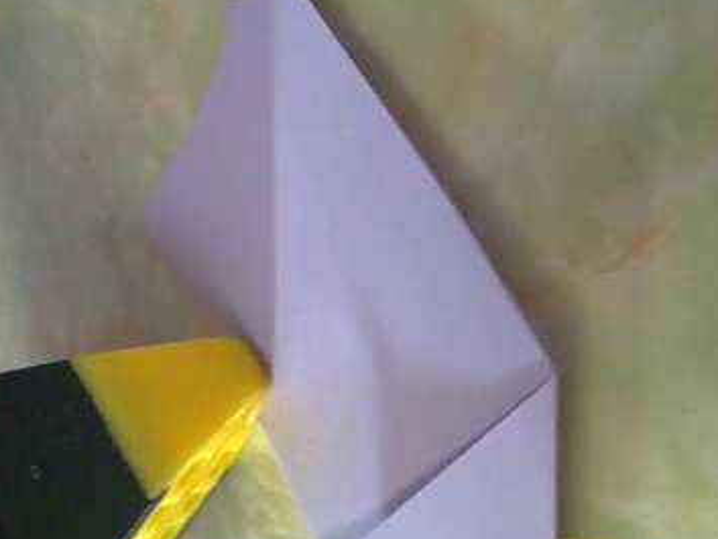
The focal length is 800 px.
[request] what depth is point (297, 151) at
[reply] 6.5 inches
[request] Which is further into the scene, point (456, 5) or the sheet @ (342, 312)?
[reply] the sheet @ (342, 312)
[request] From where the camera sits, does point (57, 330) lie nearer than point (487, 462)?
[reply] no
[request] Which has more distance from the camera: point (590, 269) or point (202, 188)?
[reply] point (202, 188)
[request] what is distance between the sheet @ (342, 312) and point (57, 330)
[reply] 6.5 inches
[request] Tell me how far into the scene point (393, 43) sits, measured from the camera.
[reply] 5.5 inches
